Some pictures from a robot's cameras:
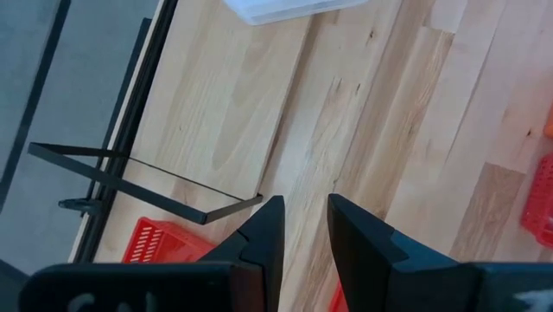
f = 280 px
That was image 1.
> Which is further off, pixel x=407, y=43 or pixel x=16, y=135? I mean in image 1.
pixel x=16, y=135
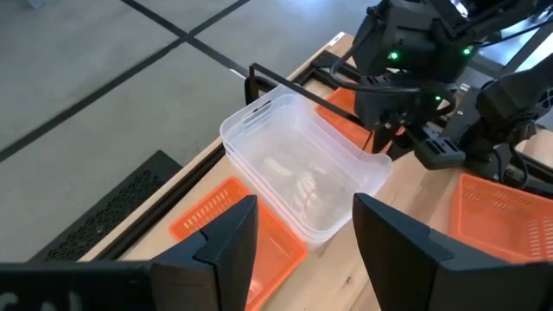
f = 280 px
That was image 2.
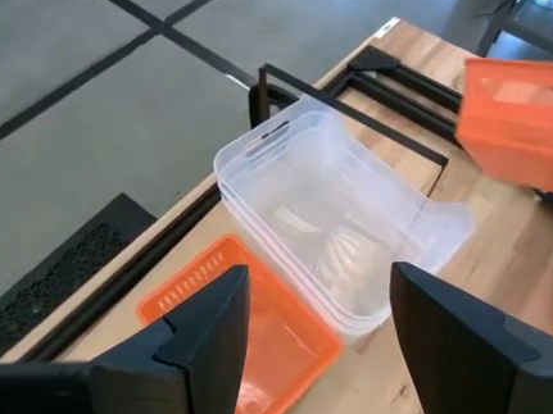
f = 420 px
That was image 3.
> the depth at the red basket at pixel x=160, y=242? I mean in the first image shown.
around 42.4 cm
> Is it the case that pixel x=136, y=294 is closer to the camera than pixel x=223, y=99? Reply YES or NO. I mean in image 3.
YES
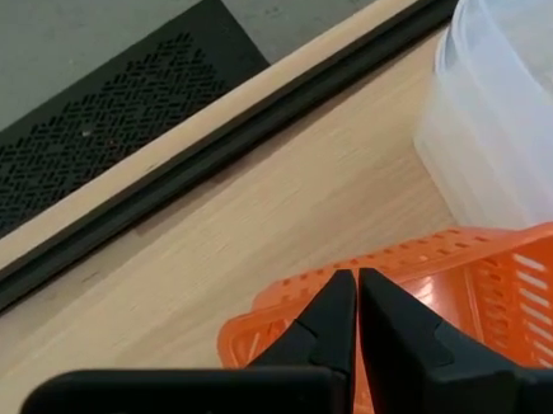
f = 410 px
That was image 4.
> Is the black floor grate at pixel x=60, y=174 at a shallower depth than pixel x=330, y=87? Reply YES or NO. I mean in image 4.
NO
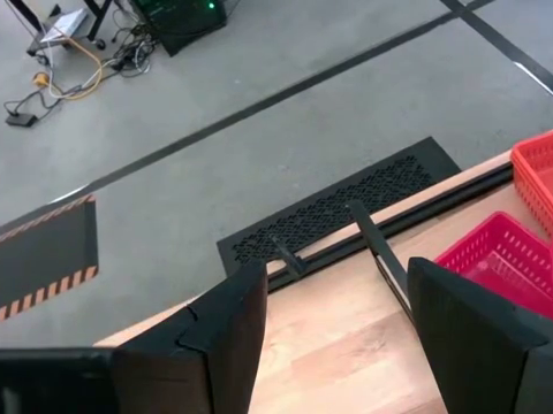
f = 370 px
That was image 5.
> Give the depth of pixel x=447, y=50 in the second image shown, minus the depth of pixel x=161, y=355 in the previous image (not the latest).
4.8 cm
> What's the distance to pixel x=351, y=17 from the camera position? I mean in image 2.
around 220.5 cm
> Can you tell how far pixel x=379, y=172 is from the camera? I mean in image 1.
around 37.8 cm
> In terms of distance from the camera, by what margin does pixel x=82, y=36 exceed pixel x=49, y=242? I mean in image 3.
around 57.6 cm
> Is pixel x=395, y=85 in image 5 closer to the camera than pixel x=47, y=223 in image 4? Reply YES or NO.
NO
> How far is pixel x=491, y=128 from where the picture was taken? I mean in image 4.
around 14.5 cm
